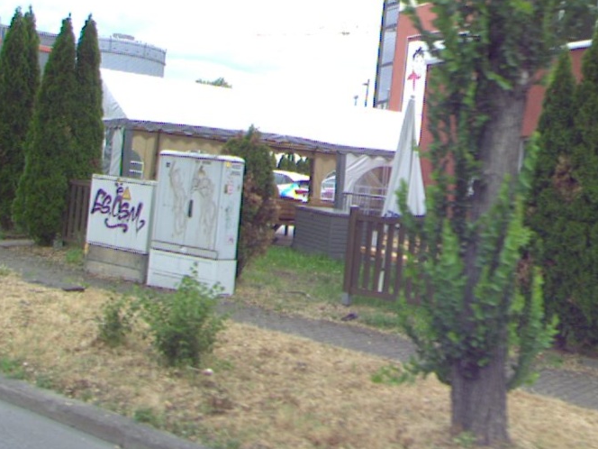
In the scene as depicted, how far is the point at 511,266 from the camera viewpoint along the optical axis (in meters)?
4.41

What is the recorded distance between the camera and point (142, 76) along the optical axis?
18.2 metres

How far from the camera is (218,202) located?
34.4 feet

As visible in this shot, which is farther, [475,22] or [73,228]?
[73,228]

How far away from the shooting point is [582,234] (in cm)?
820

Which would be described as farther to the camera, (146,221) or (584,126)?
(146,221)

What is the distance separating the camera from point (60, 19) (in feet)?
44.5

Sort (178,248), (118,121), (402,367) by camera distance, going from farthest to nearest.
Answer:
(118,121) → (178,248) → (402,367)

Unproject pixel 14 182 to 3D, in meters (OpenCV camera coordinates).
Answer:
(-4.43, -0.64, 14.71)

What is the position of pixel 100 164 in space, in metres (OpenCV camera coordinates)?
(-2.95, -0.86, 13.89)

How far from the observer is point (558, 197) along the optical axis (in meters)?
8.49

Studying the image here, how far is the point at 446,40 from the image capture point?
15.5ft

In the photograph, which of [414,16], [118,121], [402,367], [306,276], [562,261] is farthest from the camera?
[118,121]

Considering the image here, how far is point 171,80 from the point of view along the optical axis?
18413mm

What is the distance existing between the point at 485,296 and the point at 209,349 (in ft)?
8.10

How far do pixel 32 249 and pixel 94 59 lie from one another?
9.36ft

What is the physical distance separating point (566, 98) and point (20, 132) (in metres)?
9.45

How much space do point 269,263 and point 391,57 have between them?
11730 mm

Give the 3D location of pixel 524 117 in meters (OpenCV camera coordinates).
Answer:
(1.24, -0.56, 4.73)

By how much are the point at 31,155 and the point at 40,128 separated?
40cm

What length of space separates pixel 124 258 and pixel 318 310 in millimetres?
2748

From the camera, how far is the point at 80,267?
12.4 metres

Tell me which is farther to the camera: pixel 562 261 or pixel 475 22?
pixel 562 261
